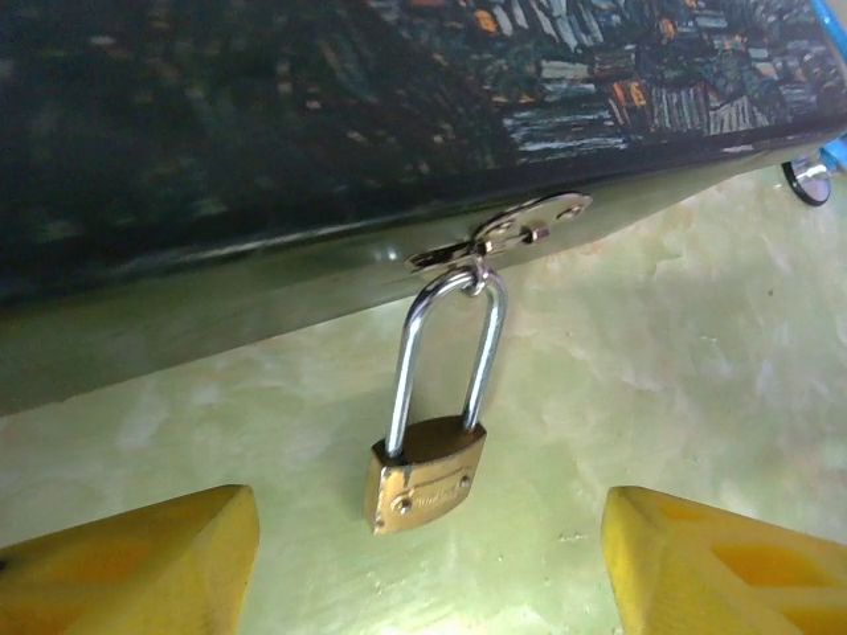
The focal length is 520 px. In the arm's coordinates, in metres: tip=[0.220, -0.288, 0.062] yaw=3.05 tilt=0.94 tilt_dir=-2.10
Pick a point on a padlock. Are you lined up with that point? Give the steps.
Padlock: at (421, 470)
Going straight down, the gripper lands at: (366, 479)
Gap right in the image ≈ 0.012 m
Gap up in the image ≈ 0.002 m
Image right, in the arm's axes = (cos(yaw), sin(yaw)) = (cos(3.05), sin(3.05)) = (-0.996, 0.091)
Image up, in the arm's axes = (-sin(yaw), cos(yaw)) = (-0.091, -0.996)
Move = gap right × image right + gap up × image up = 0.012 × (-0.996, 0.091) + 0.002 × (-0.091, -0.996) = (-0.012, -0.001) m
Target = tip + move = (0.220, -0.288) + (-0.012, -0.001) = (0.208, -0.289) m
Distance to move = √((-0.012)² + (-0.001)²) = 0.012 m
Lined up (within 0.02 m)? 0.012 < 0.02, so yes
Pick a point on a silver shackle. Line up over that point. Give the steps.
Silver shackle: at (478, 278)
Going straight down, the gripper lands at: (366, 479)
Gap right in the image ≈ 0.005 m
Gap up in the image ≈ 0.037 m
Image right, in the arm's axes = (cos(yaw), sin(yaw)) = (cos(3.05), sin(3.05)) = (-0.996, 0.091)
Image up, in the arm's axes = (-sin(yaw), cos(yaw)) = (-0.091, -0.996)
Move = gap right × image right + gap up × image up = 0.005 × (-0.996, 0.091) + 0.037 × (-0.091, -0.996) = (-0.008, -0.036) m
Target = tip + move = (0.220, -0.288) + (-0.008, -0.036) = (0.212, -0.324) m
Distance to move = √((-0.008)² + (-0.036)²) = 0.037 m
Lined up before moving (within 0.02 m)? 0.037 ≥ 0.02, so no
